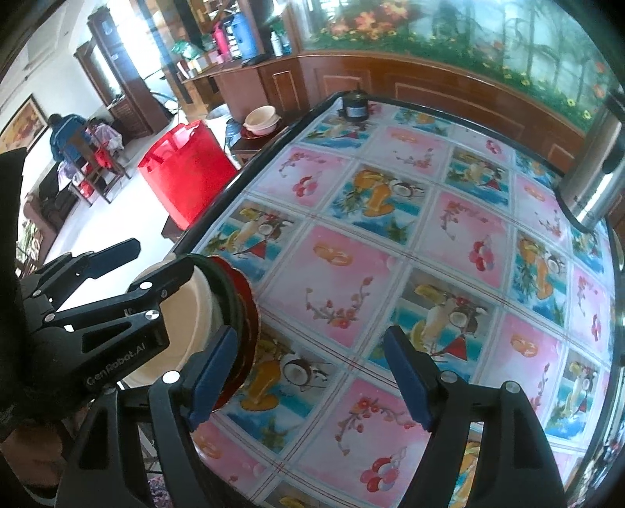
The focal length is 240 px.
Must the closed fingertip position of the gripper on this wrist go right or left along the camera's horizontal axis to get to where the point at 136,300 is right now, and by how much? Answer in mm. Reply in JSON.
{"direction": "left", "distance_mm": 87}

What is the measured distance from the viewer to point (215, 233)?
0.365 metres

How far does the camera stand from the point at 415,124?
0.416 metres

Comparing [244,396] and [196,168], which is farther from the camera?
[196,168]

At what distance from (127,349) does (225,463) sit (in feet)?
0.778

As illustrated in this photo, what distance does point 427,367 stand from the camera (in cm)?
8.0

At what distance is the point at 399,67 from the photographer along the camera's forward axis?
787 mm

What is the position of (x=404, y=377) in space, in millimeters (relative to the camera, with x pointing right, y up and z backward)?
(38, -46, -86)

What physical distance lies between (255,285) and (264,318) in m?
0.049

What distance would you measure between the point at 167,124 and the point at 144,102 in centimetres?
56.7

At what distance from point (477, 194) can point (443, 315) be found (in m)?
0.219

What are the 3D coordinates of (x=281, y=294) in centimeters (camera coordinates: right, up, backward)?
(-3.6, -3.7, -29.6)

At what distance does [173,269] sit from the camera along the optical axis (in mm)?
131

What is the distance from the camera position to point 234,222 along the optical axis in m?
0.367

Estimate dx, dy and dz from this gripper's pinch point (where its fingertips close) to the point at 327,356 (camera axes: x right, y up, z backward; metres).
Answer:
(0.017, -0.064, -0.122)

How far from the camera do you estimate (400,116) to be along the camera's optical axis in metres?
0.436

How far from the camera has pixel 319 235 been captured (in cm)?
32.5

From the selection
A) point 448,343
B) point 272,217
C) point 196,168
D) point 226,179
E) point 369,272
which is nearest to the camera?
point 448,343

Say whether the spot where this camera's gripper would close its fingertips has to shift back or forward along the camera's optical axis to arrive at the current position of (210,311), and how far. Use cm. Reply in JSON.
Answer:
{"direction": "forward", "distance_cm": 6.5}

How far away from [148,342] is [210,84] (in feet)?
7.241

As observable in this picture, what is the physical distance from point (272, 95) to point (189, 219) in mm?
1018

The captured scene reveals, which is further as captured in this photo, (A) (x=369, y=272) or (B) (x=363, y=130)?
(B) (x=363, y=130)

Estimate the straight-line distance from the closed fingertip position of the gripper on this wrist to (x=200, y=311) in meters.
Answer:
0.116

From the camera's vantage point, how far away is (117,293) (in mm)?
1290

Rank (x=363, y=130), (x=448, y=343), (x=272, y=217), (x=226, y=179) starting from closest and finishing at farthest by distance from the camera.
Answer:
(x=448, y=343) → (x=272, y=217) → (x=363, y=130) → (x=226, y=179)

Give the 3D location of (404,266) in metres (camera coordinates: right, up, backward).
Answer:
(0.116, -0.002, -0.282)

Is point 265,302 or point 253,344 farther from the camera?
point 265,302
